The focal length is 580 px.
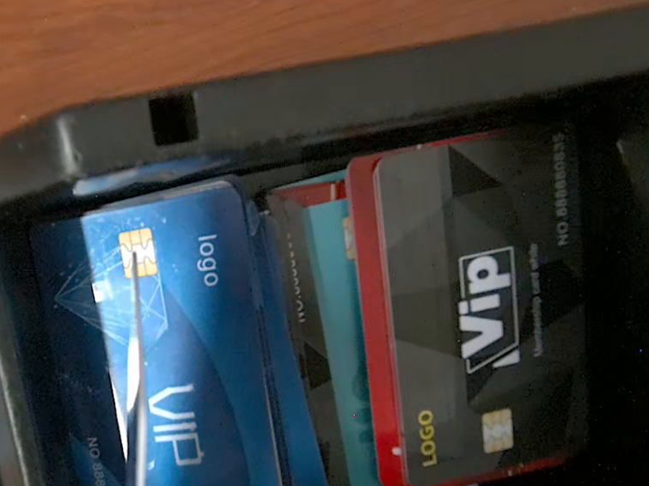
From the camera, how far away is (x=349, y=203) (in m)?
0.159

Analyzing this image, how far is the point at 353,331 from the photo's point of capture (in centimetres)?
16.3

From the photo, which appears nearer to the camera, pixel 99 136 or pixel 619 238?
pixel 99 136

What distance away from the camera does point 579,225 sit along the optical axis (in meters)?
0.181

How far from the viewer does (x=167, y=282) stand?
0.452 ft

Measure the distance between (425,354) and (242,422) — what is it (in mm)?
52

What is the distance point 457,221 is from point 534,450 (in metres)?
0.066

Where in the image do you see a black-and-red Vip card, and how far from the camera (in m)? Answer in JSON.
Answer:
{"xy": [483, 315], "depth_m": 0.172}

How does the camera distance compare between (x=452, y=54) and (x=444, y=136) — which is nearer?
(x=452, y=54)

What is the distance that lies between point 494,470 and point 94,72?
15.1 centimetres

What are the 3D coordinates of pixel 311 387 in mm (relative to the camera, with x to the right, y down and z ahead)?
(-4, 36, 158)

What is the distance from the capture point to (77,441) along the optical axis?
13.9 centimetres

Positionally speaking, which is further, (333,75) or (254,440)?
(254,440)

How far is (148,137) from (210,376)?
0.252 ft

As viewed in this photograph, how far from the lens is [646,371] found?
0.577 feet

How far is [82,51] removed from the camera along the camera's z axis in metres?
0.151

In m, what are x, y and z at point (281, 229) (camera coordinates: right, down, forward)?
(-0.012, -0.003, 0.153)

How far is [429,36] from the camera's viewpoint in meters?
0.188
